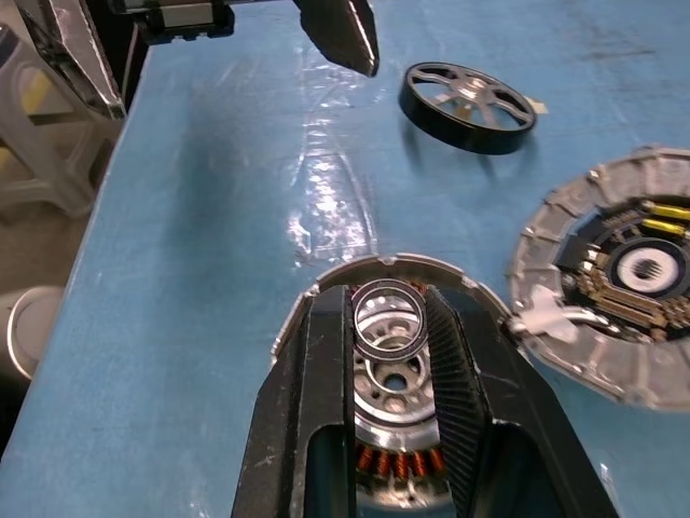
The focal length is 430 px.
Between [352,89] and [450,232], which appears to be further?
[352,89]

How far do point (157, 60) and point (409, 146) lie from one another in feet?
0.771

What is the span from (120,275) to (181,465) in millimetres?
108

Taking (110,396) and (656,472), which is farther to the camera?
(110,396)

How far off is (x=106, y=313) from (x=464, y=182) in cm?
20.9

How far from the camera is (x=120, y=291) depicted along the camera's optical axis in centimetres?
22.2

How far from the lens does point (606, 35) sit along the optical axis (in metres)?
0.347

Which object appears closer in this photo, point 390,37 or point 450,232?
point 450,232

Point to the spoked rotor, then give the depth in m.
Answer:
(468, 107), 0.255 m

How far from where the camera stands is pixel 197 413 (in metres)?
0.183

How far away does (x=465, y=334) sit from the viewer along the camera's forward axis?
76 millimetres

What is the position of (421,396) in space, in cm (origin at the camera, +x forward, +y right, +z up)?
(15.4, 2.9, -4.9)

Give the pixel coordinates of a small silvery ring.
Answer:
(388, 334)

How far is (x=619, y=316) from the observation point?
144 mm

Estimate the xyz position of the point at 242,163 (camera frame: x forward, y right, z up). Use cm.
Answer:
(27.3, -6.3, 6.2)

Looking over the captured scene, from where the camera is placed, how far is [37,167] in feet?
2.946

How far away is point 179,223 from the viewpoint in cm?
24.6

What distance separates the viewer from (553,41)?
34.5 cm

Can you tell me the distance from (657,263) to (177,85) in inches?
13.07
